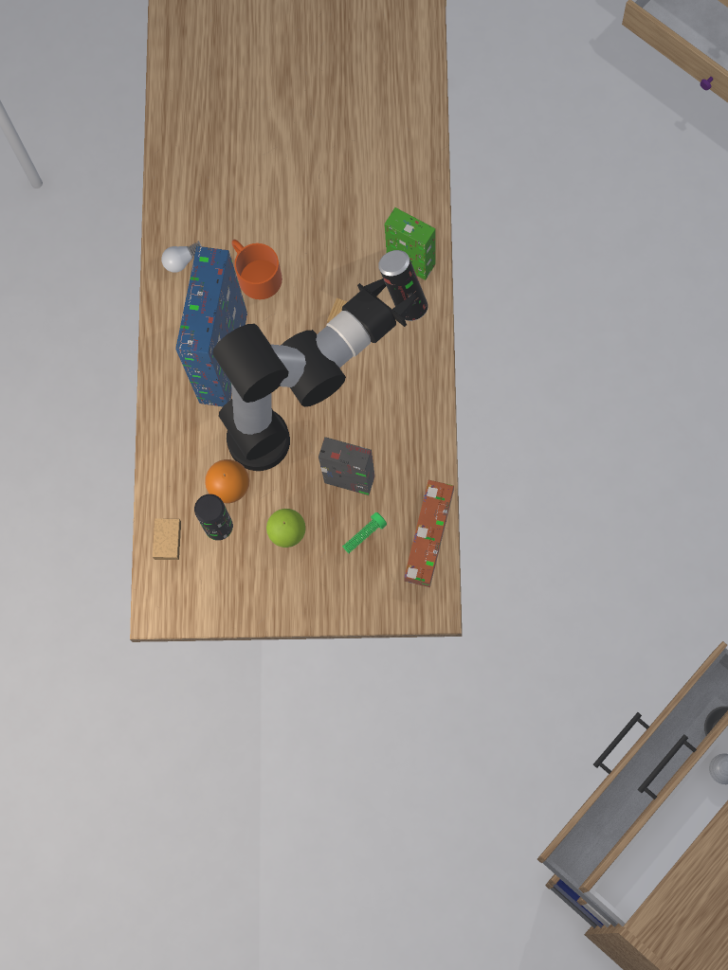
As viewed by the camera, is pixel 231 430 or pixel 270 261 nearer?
pixel 231 430

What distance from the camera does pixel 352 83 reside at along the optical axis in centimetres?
321.8

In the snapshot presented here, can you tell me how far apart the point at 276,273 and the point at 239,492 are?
41.9cm

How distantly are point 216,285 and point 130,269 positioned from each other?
4.150 feet

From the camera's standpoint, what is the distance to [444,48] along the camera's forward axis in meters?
3.230

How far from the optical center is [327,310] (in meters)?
3.093

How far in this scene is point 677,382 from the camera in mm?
3874

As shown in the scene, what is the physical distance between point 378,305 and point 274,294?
43.1cm

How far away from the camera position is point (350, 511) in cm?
298.6

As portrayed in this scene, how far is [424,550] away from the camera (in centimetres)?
292.4

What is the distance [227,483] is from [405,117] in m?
0.822

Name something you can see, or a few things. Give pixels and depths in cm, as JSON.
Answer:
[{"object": "mug", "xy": [257, 270], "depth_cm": 311.6}]

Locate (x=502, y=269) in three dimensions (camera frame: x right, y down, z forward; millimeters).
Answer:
(335, -520, 3968)

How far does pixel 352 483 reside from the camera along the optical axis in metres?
2.945

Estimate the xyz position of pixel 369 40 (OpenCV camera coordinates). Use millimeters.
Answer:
(10, -876, 3242)

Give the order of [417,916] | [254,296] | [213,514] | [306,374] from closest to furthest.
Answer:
[306,374] < [213,514] < [254,296] < [417,916]

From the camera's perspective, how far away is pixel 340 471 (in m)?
2.887

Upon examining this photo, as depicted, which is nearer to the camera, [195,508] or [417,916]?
[195,508]
